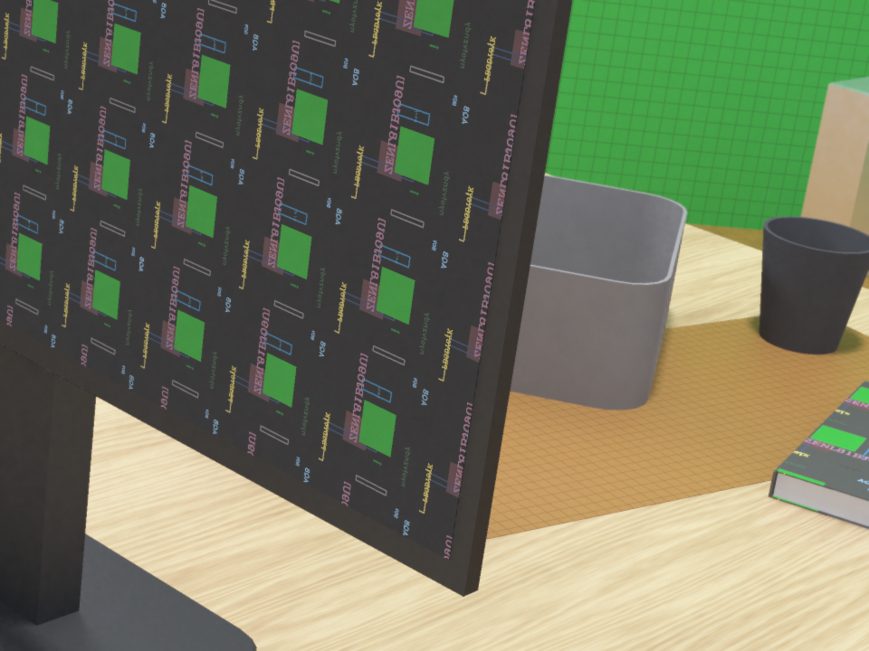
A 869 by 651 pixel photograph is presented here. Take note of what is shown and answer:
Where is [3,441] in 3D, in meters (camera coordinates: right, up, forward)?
(-0.201, -0.054, 0.892)

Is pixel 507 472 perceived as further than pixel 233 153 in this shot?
Yes

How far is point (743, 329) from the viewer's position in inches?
57.84

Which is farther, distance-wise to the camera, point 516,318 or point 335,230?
point 335,230

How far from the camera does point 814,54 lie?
3.832 meters

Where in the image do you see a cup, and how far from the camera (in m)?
(809,282), 1.408 m

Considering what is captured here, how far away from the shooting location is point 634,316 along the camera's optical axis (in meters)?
1.255

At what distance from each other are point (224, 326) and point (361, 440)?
0.081 metres

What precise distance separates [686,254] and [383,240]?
97.2 centimetres

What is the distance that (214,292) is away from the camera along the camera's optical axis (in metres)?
0.759

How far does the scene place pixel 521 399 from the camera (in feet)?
4.180

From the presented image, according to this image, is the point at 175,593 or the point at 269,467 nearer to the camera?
the point at 269,467

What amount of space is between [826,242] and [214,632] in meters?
0.721

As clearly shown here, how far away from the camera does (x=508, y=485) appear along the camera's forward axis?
3.749 ft

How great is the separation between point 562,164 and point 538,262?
2368 millimetres

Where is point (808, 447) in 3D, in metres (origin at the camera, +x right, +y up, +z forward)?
(0.237, -0.077, 1.214)

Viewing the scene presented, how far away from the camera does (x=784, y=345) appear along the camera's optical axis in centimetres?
143.7

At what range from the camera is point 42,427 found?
869 millimetres
